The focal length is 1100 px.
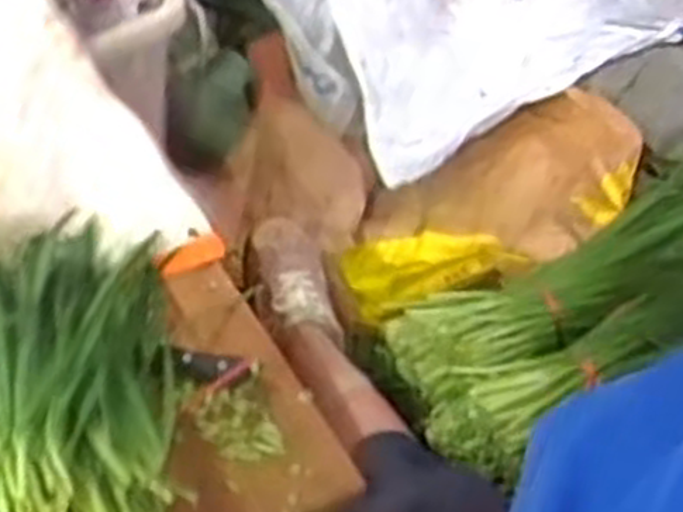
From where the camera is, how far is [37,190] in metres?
1.211

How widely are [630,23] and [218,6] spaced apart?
23.51 inches

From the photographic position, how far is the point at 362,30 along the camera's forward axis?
158.8 cm

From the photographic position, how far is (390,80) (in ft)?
5.094

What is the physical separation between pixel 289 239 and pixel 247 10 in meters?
0.533

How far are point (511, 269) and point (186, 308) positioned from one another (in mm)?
414

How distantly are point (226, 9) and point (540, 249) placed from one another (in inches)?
25.92

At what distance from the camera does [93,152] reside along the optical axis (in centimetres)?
106.9

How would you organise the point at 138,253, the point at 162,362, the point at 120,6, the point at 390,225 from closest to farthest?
the point at 162,362 → the point at 138,253 → the point at 120,6 → the point at 390,225

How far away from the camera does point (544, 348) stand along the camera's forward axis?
1.064 meters

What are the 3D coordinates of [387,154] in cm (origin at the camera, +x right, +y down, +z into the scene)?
(6.3, -14.1, 151.8)

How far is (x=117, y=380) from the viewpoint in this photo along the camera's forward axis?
34.24 inches

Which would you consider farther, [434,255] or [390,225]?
[390,225]

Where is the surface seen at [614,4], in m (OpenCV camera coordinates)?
(0.396, -0.368, 1.634)

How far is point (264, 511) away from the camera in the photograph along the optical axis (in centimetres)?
84.5

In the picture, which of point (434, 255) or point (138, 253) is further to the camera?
point (434, 255)

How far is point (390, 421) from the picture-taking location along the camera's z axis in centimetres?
114.2

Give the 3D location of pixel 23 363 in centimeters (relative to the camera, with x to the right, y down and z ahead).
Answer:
(-24.4, 8.3, 82.9)

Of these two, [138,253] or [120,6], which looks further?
[120,6]

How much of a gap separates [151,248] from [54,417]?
33.4 centimetres

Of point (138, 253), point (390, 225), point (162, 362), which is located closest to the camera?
point (162, 362)

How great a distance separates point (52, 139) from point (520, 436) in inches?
20.89

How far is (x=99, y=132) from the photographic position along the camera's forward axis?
3.452 ft
